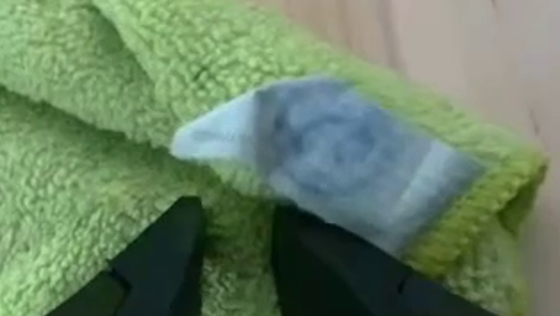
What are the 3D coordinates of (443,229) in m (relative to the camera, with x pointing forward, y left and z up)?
(0.096, -0.025, -0.011)

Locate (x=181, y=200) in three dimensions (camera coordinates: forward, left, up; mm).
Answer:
(104, 18, -8)

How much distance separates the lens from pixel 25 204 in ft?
0.406

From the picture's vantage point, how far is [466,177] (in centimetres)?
9.6

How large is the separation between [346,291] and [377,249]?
0.015 meters

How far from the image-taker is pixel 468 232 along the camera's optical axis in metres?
0.096

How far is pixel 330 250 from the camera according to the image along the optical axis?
83 mm

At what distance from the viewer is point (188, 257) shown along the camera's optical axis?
3.09 inches

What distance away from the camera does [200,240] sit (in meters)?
0.090

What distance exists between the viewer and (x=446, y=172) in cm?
9.6

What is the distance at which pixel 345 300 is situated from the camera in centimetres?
7.3

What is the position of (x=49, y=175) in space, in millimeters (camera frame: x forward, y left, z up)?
(125, 52, -4)

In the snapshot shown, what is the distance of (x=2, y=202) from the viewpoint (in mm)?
125
